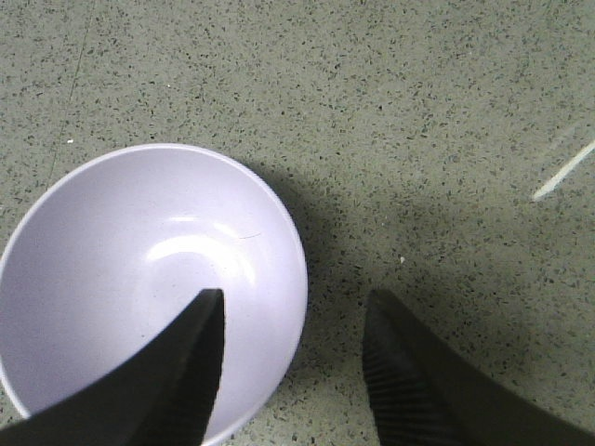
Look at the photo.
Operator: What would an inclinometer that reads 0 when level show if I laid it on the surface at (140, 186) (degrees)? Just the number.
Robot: 66
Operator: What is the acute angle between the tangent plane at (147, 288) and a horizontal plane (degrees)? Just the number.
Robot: 9
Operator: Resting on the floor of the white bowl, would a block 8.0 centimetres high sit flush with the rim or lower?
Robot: No
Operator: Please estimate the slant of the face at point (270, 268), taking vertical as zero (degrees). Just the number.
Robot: 30
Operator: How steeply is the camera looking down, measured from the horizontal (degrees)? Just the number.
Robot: 73
